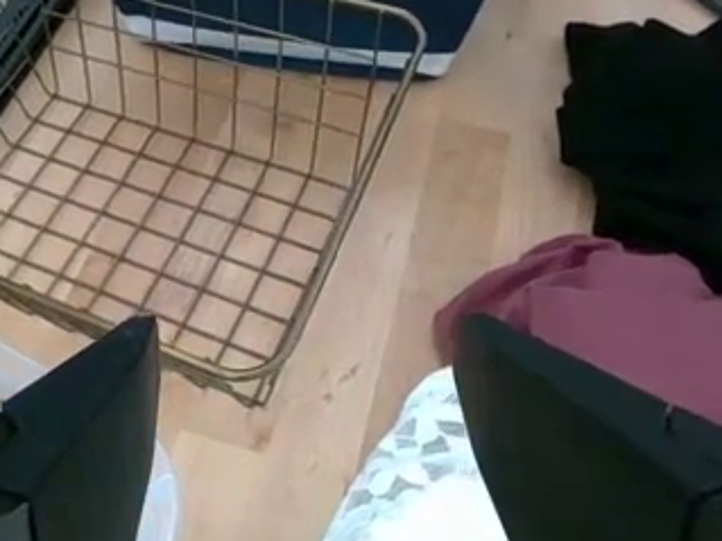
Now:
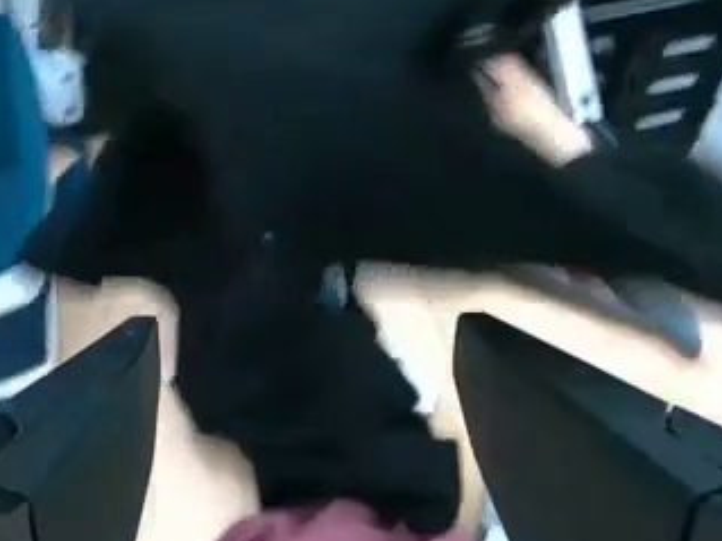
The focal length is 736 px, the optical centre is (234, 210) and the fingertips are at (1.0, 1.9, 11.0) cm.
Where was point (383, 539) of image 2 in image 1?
[706, 292]
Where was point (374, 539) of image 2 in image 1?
[697, 288]
